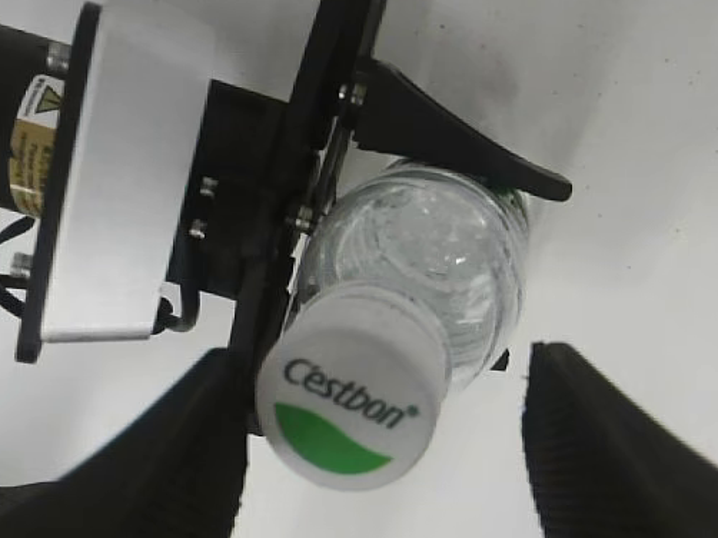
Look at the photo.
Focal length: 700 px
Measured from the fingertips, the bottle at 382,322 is 1.6 centimetres away.
